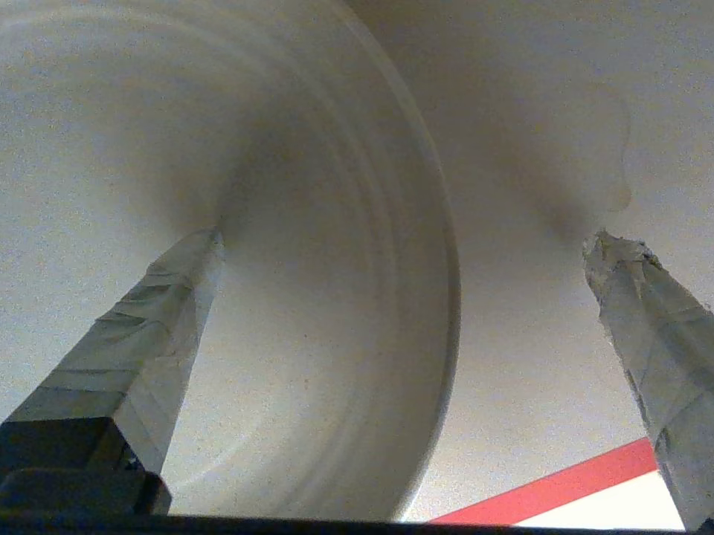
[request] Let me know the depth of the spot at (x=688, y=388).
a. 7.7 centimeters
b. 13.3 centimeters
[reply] a
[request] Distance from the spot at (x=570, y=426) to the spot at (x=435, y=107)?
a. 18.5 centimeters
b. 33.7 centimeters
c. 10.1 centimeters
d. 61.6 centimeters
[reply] c
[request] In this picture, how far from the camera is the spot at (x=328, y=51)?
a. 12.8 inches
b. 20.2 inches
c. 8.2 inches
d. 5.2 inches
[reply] d
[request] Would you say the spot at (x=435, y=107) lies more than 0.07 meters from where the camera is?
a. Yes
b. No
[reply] a
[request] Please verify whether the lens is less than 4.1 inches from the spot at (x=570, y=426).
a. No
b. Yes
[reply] a
